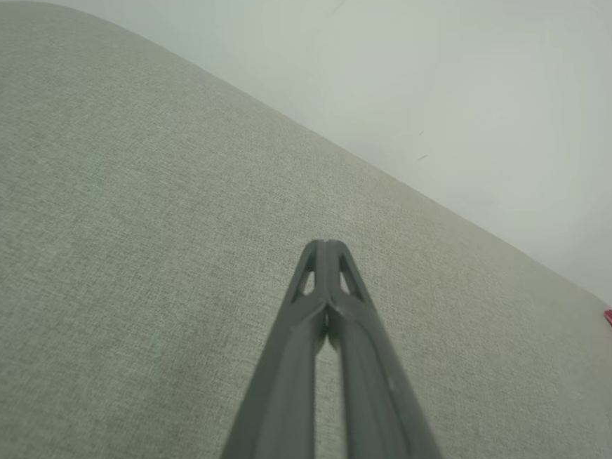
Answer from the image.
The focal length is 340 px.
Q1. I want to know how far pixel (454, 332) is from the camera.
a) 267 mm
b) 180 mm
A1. a

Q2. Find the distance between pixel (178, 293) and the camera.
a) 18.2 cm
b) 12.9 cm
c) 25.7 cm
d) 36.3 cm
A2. a

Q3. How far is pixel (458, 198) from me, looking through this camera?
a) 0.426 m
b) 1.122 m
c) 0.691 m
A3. c

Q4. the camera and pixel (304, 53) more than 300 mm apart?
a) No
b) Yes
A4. b

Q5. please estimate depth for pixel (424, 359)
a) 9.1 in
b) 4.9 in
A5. a

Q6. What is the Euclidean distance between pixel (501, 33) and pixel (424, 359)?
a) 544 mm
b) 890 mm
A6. a

